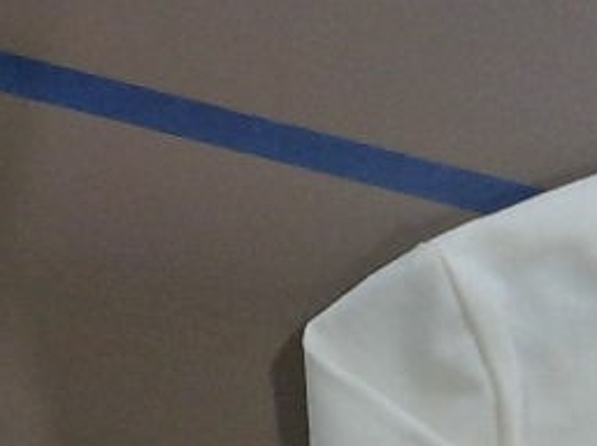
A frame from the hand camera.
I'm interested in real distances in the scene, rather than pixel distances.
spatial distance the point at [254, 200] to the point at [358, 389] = 5.4 centimeters.
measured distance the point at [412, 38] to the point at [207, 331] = 9.3 centimeters.
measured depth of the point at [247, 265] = 27.5 centimeters.
